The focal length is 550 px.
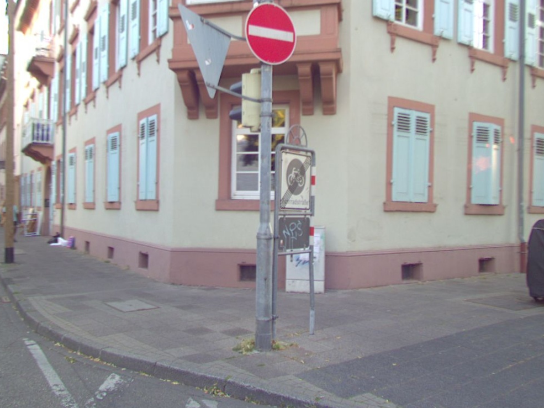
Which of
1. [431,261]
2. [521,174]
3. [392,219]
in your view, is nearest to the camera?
[392,219]

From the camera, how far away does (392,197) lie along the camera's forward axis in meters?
9.84

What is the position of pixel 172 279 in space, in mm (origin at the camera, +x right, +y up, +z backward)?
(-1741, -1280, -9441)

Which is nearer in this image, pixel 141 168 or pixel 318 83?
pixel 318 83

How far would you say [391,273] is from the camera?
970cm

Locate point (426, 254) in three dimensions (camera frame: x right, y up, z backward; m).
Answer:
(2.75, -0.88, -10.40)

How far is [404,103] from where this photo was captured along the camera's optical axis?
10019 millimetres

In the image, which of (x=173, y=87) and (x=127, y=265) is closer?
(x=173, y=87)

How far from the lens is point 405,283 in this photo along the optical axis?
9.95 m

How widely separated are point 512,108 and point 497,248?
2.93m

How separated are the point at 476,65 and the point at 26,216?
797 inches

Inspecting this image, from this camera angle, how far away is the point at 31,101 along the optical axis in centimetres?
2751

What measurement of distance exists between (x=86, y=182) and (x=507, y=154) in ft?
35.5

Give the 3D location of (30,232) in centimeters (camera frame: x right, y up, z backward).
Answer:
(-1144, -130, -2497)

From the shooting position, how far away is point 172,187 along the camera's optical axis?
953 centimetres

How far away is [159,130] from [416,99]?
185 inches

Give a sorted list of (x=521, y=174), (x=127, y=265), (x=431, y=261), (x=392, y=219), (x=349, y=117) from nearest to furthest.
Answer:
1. (x=349, y=117)
2. (x=392, y=219)
3. (x=431, y=261)
4. (x=127, y=265)
5. (x=521, y=174)

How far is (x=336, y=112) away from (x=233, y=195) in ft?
7.11

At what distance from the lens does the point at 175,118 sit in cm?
951

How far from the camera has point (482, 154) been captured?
37.9 ft

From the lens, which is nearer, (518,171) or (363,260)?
(363,260)

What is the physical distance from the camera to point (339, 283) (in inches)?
358

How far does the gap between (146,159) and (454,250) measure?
6182 mm
